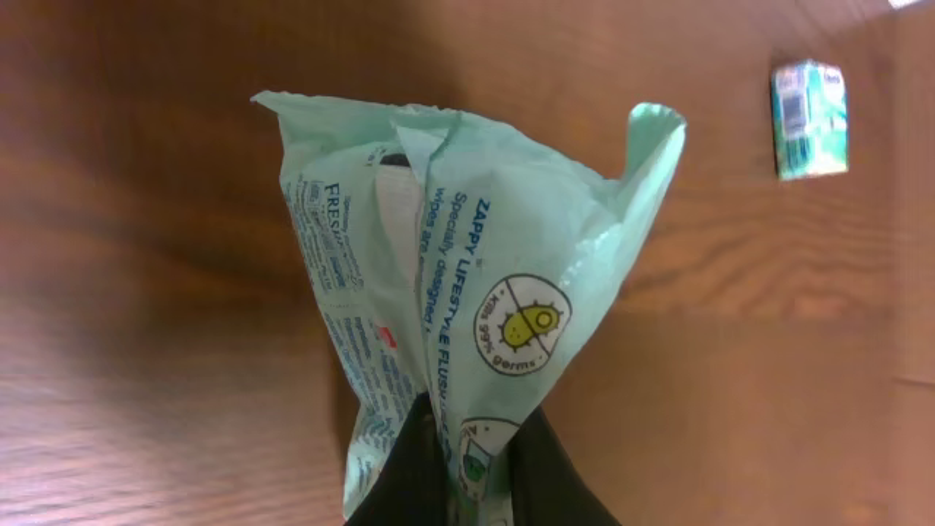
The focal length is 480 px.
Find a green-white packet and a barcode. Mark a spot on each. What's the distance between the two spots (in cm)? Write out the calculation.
Green-white packet: at (472, 238), depth ≈ 7.3 cm
Barcode: at (794, 103), depth ≈ 32.4 cm
Difference across the image ≈ 25.1 cm
Depth difference = 32.4 - 7.3 = 25.1 cm
Distance = √(difference across the image² + depth difference²) = √(25.1² + 25.1²) = 35.5 cm
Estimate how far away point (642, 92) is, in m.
0.248
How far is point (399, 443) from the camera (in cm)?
7.4
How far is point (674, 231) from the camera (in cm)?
26.2
